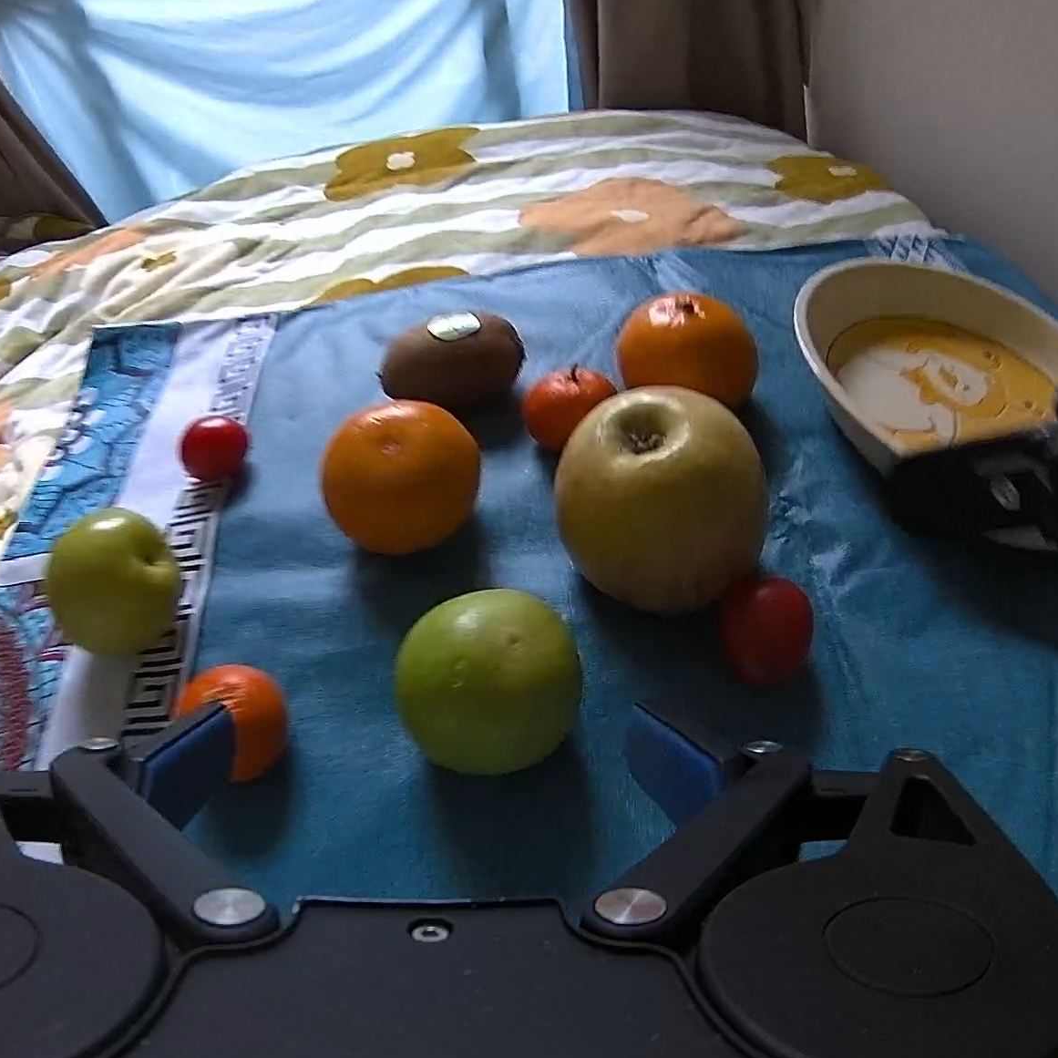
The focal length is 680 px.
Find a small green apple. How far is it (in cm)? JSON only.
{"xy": [112, 580], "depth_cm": 22.5}
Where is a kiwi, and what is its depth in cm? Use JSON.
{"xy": [454, 359], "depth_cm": 29.1}
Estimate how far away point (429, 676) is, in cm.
18.0
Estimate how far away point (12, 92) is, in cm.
114.0
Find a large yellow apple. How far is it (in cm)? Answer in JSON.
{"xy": [662, 496], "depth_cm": 19.1}
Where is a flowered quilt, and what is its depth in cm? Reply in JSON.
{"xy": [443, 181], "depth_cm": 98.3}
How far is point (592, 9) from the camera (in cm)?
108.6
